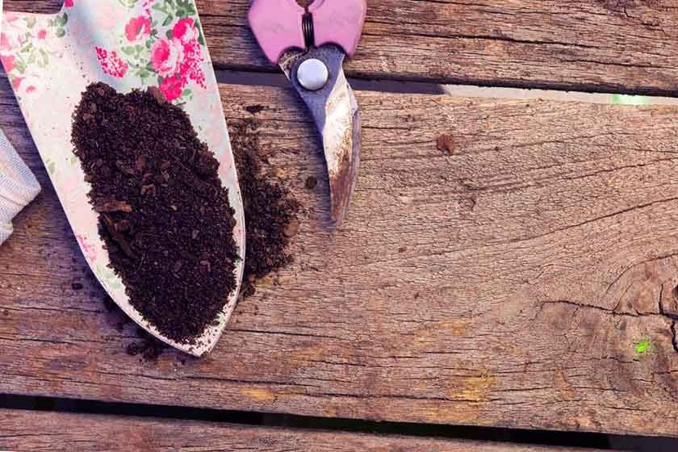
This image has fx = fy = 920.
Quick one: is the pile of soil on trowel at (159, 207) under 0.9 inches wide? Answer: no
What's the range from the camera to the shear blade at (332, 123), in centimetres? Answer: 37.6 centimetres
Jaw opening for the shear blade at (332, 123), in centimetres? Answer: 1.7 centimetres
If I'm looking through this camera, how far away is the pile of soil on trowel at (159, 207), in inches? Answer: 14.6 inches
